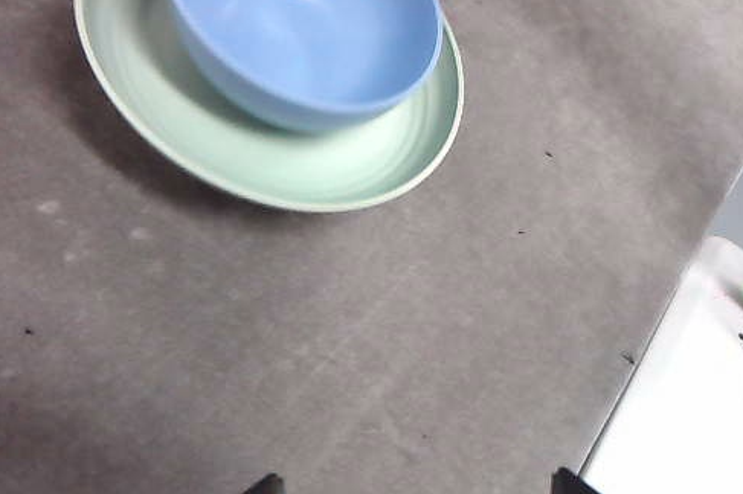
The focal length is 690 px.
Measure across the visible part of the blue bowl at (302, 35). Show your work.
Actual size ~ 13.9 cm
Opposite edges: (183, 45), (440, 45)
Apparent size = 440 - 183 = 257 px
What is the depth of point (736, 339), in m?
0.471
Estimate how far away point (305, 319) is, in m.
0.367
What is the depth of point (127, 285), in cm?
34.0
